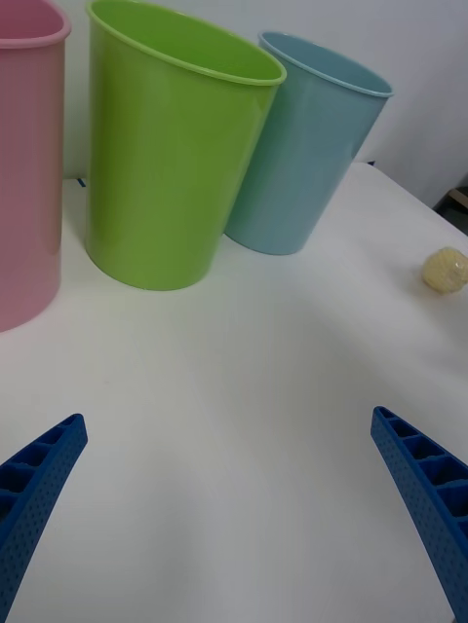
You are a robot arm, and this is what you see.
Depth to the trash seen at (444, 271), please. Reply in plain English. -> About 545 mm.
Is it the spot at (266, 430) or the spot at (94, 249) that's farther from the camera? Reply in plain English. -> It's the spot at (94, 249).
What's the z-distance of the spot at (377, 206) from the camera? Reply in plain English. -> It's about 724 mm away.
